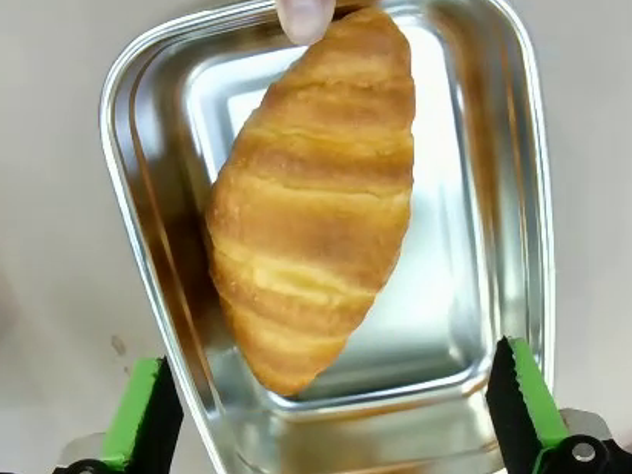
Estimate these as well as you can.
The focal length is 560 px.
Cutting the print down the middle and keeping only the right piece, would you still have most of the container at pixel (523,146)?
Yes.
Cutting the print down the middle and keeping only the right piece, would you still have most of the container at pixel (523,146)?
Yes.
